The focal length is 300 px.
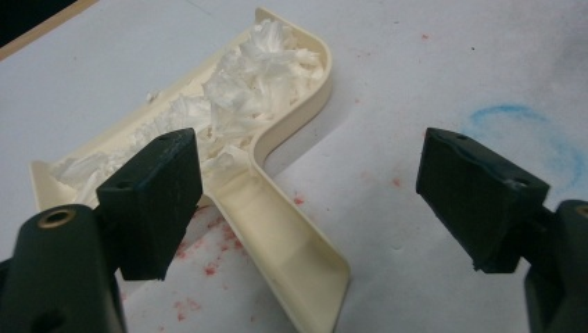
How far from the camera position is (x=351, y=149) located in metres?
0.150

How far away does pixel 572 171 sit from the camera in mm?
121

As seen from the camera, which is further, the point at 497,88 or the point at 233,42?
the point at 233,42

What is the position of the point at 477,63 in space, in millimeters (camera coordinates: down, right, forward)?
(-55, 98, 159)

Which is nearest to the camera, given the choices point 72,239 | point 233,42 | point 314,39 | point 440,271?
point 72,239

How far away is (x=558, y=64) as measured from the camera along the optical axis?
0.147 meters

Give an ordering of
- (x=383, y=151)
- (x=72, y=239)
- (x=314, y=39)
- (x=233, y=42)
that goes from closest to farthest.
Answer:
(x=72, y=239) → (x=383, y=151) → (x=314, y=39) → (x=233, y=42)

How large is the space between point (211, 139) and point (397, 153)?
91 mm

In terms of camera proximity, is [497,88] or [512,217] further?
[497,88]

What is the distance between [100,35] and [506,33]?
0.322m

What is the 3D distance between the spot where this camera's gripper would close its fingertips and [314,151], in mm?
48

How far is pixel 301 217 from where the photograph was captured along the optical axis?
0.137 m

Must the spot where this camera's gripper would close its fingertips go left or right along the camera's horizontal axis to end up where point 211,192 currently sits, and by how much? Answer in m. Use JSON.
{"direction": "left", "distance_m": 0.046}

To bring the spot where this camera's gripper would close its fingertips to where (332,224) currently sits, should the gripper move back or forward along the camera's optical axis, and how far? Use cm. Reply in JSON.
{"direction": "forward", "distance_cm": 2.5}

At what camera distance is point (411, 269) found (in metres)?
0.116

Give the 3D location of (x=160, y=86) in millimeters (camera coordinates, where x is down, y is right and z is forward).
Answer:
(-57, -96, 215)

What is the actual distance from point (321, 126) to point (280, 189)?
4.1cm

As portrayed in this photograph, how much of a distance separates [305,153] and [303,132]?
0.045ft

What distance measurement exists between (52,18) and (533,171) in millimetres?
509

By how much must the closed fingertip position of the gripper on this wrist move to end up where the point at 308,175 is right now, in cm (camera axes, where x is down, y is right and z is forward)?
(0.9, 0.2, 4.1)

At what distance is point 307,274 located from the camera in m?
0.125

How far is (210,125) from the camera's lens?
152 mm

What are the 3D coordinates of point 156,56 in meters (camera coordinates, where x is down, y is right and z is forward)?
(-0.087, -0.109, 0.237)

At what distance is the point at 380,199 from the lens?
0.134 meters

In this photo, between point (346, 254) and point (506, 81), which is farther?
point (506, 81)

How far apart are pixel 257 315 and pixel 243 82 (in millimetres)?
112

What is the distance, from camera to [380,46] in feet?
0.599
